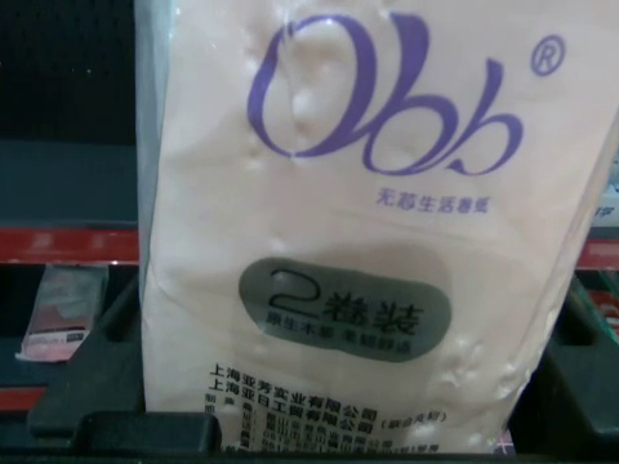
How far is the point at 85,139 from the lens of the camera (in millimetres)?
506

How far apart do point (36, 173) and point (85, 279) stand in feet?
1.335

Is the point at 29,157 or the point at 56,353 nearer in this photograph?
the point at 29,157

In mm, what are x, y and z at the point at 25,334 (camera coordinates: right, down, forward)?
(-516, 186, 746)

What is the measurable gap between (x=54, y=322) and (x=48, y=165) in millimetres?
400

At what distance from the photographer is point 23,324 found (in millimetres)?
758

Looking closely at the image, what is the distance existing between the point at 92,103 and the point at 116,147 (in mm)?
63

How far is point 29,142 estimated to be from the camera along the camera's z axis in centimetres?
48.7

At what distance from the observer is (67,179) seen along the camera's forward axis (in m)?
0.450

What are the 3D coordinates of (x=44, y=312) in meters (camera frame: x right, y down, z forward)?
(-0.484, 0.147, 0.752)

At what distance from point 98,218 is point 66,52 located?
21.5 cm

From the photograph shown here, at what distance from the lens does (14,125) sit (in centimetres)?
49.2

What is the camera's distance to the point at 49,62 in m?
0.478

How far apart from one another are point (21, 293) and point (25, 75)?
0.490 m

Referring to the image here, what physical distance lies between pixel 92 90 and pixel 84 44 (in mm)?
51

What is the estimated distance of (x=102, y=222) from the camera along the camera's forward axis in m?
0.405

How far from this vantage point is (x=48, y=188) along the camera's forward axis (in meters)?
0.437

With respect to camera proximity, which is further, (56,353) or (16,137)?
(56,353)

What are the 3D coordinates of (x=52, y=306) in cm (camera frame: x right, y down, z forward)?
(-47.4, 13.6, 75.9)

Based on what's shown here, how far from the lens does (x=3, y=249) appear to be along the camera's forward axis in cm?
39.4
